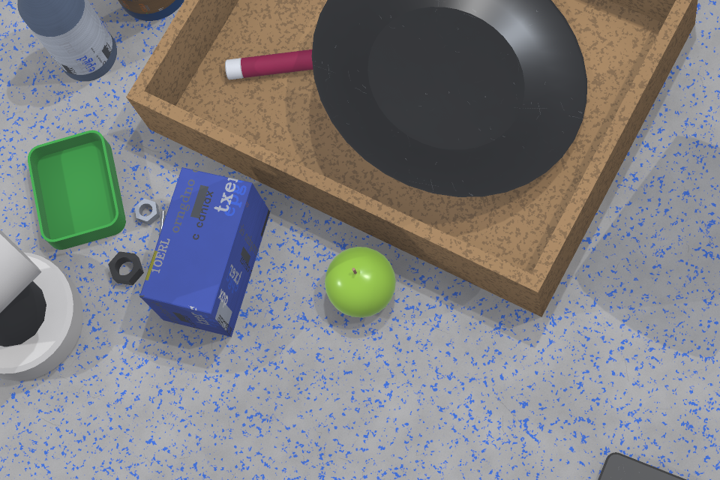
From the look of it, the plate seen at 451,88 is 1.38 metres from the camera.
From the box seen at 205,252 to the plate seen at 451,88 it is 0.26 metres.
The range from the camera to pixel 58,97 is 1.47 metres.
The direct distance between the tray seen at 76,190 and pixel 635,280 works out to 0.51 metres.
The range from the camera to the box seen at 205,252 is 1.32 metres.
The nut seen at 121,260 lies at a distance from pixel 424,201 of about 0.27 metres.
